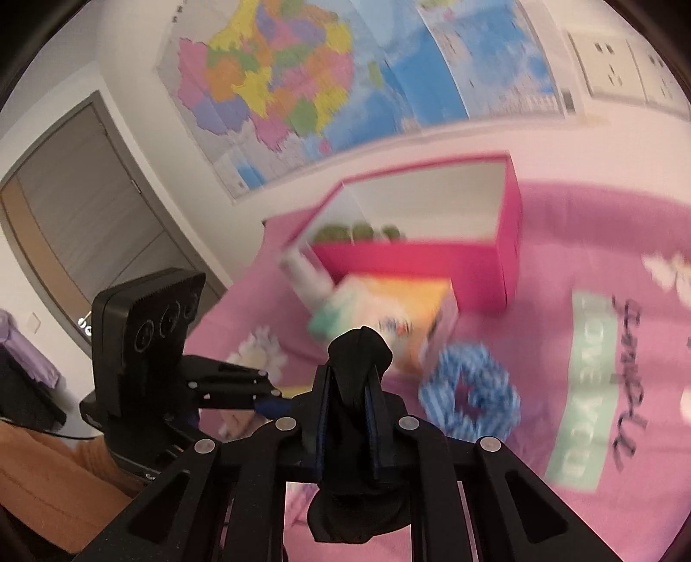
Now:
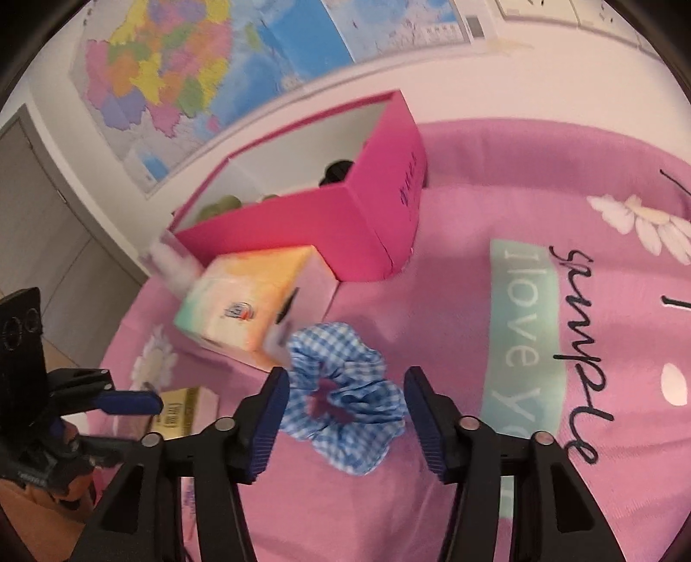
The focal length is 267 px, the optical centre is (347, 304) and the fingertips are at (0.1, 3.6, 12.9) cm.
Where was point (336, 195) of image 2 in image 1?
[484, 249]
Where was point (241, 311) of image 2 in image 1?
[398, 326]
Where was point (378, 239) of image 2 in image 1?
[504, 283]
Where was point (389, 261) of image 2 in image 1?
[505, 300]
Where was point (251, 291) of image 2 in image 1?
[403, 311]
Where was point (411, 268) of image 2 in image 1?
[515, 305]
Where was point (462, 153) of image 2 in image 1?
[550, 211]
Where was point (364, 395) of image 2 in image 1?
[494, 398]
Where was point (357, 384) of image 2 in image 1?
[489, 390]
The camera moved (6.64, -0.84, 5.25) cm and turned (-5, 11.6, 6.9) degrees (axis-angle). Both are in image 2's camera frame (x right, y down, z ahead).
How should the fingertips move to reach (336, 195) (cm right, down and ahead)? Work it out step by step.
Same point in image 1: (484, 249)
Lens distortion: too large to triangulate
Depth ≈ 13.7 cm
Right of the camera ≈ -0.6 cm
Down from the camera ≈ -5.9 cm
From the fingertips = (right, down, depth) - fingertips = (-0.6, -5.9, 13.7) - (0.1, 3.6, 12.9) = (-0.7, -9.5, 0.8) cm
Between the fingers? no
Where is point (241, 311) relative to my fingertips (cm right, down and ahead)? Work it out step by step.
Same point in image 1: (398, 326)
Lens distortion: small
Without the rotation = (398, 326) rotated by (5, -11.6, -6.9) degrees = (344, 300)
Parallax in x = 344 - 241 = 103 px
Pixels from centre = 344 - 347 = -3 px
Depth = (focal length * move right - pixels from centre * move ahead) / parallax = (267 * 6.64 - (-3) * 5.25) / 103 = (1772.88 - (-15.75)) / 103 = 1788.63 / 103 = 17.4 cm
Right of the camera ≈ -7.3 cm
Down from the camera ≈ 0.5 cm
From the fingertips = (right, down, depth) - fingertips = (-7.3, 0.5, 17.4) - (0.1, 3.6, 12.9) = (-7.4, -3.1, 4.5) cm
Between the fingers? no
